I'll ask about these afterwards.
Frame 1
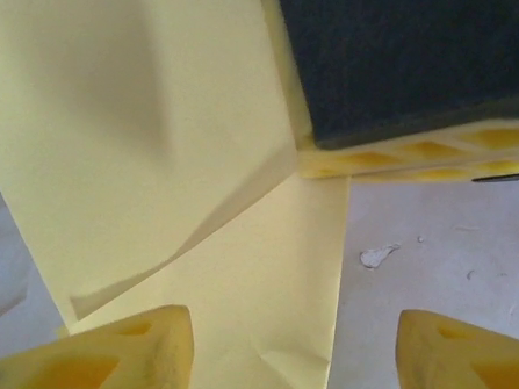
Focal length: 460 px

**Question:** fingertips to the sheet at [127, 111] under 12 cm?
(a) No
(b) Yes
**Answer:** (b)

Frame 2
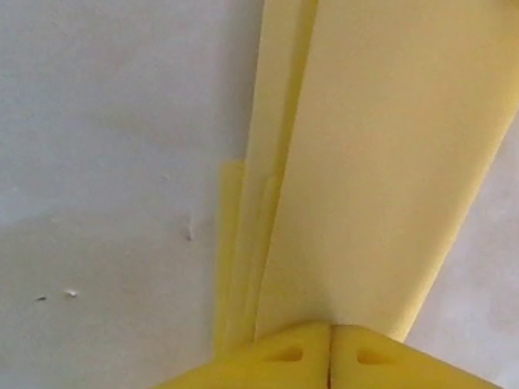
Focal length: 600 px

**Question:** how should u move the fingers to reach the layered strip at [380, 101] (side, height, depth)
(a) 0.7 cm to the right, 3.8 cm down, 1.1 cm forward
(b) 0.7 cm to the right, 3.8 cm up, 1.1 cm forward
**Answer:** (b)

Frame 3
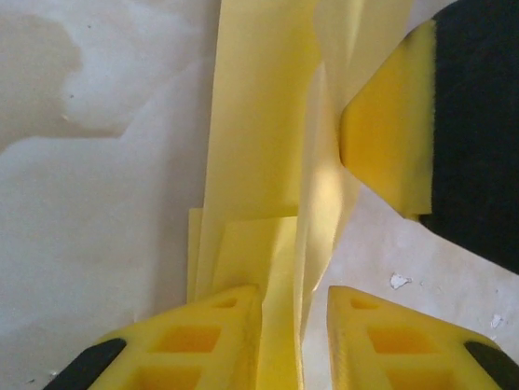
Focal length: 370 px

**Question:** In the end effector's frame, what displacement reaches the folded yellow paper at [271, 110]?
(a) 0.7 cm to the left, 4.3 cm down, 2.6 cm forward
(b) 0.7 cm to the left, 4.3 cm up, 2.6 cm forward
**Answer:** (b)

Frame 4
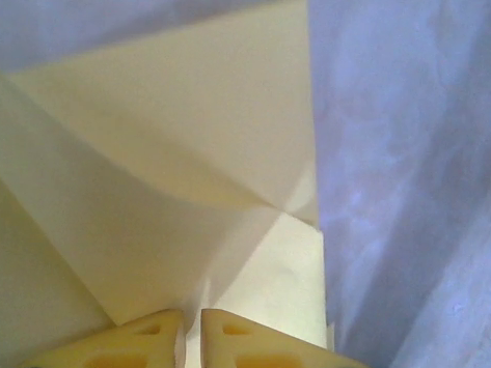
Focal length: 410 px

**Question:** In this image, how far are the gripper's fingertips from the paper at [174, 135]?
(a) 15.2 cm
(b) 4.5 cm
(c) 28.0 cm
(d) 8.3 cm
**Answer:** (b)

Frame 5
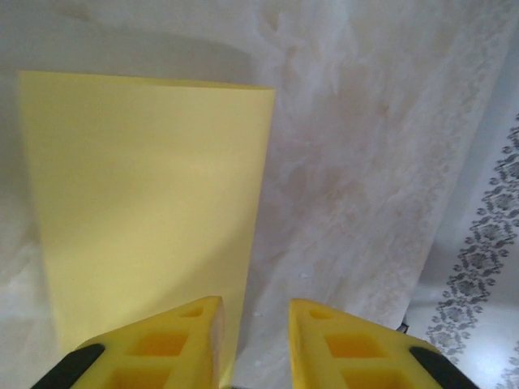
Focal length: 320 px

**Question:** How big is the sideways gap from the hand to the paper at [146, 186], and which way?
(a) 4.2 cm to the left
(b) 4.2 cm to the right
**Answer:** (a)

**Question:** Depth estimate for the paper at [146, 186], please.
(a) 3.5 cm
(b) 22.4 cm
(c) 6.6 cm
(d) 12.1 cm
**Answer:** (d)

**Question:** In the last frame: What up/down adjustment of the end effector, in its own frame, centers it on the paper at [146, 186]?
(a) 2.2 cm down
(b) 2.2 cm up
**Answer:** (b)

